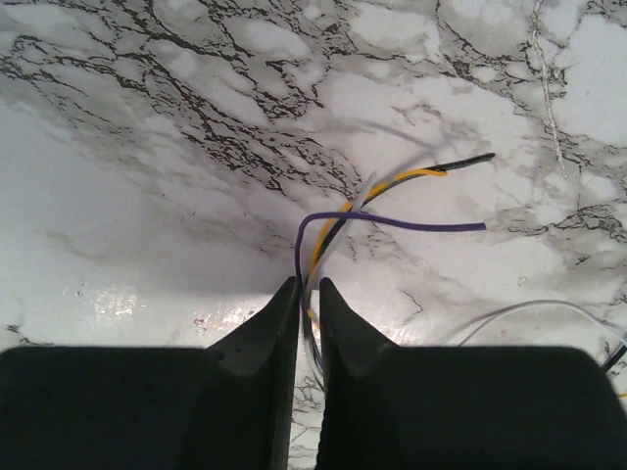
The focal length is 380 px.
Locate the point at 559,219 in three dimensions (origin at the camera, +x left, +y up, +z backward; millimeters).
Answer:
(-110, 7, -169)

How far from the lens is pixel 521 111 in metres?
0.148

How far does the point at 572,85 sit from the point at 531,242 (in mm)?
65

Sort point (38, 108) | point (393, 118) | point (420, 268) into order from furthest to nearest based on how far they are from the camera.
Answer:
point (420, 268) → point (393, 118) → point (38, 108)

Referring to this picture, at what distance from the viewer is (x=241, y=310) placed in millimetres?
151

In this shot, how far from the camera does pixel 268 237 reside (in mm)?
143

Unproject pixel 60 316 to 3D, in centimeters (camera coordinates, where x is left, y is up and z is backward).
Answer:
(9.1, -2.9, -13.7)

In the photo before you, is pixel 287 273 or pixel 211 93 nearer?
pixel 211 93

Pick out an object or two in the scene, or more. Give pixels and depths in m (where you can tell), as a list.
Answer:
- marble table [147, 147]: 0.124 m
- wires [413, 226]

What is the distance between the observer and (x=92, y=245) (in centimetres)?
13.1

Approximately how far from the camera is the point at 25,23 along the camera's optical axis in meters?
0.107

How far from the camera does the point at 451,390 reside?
0.036 m

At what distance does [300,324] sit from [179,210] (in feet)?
0.215

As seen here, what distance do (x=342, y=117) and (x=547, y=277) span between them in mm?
125

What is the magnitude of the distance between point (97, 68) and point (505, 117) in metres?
0.143

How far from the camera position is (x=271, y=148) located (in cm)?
13.3

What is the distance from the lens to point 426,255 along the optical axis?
0.161 metres

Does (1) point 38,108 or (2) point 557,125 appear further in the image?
(2) point 557,125
